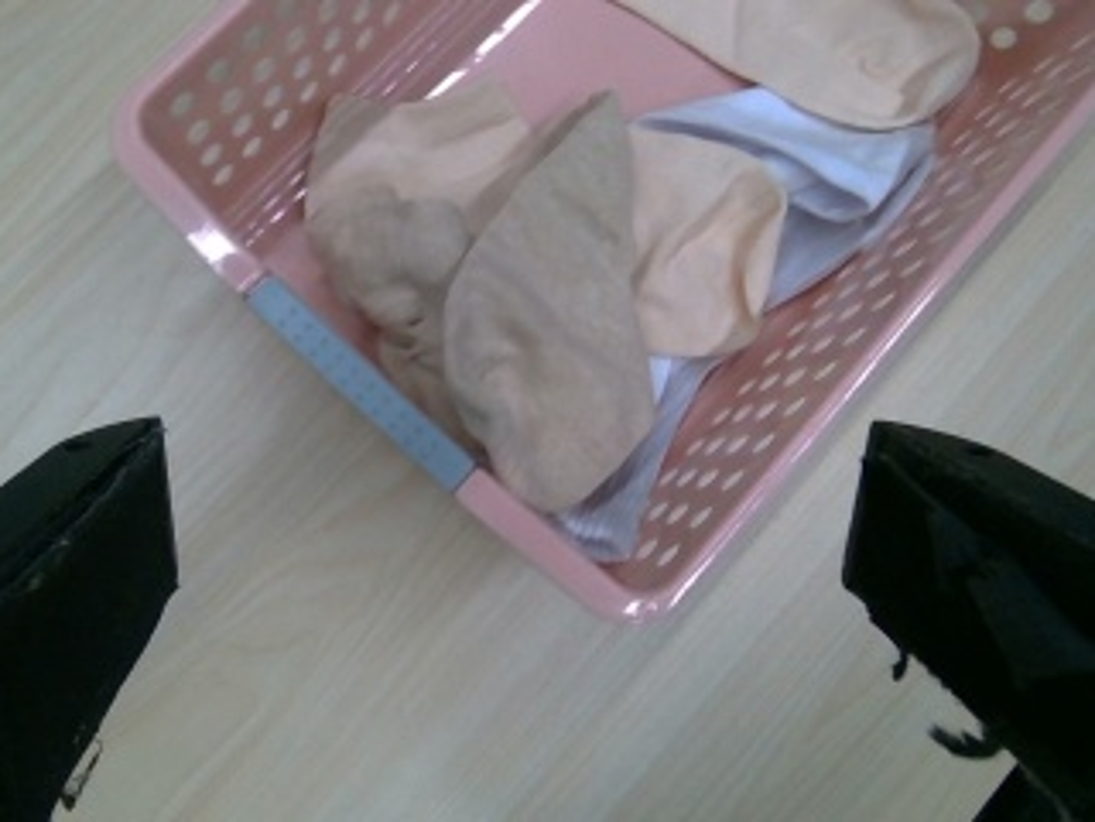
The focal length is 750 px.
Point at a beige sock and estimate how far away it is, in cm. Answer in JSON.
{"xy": [545, 351], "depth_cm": 24.6}
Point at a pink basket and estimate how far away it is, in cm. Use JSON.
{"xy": [217, 125], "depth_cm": 24.6}
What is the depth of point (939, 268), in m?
0.219
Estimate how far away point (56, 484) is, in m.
0.075
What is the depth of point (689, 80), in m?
0.308
